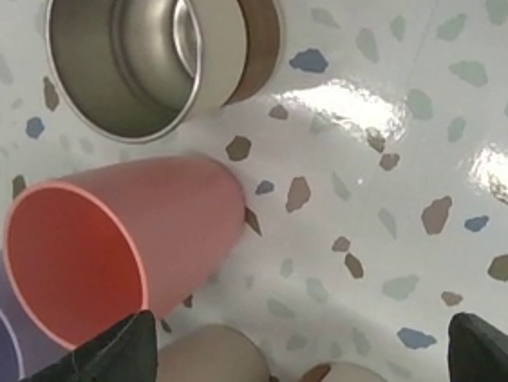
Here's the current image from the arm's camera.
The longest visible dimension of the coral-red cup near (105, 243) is 12.0 cm.
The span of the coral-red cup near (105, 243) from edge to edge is 6.5 cm.
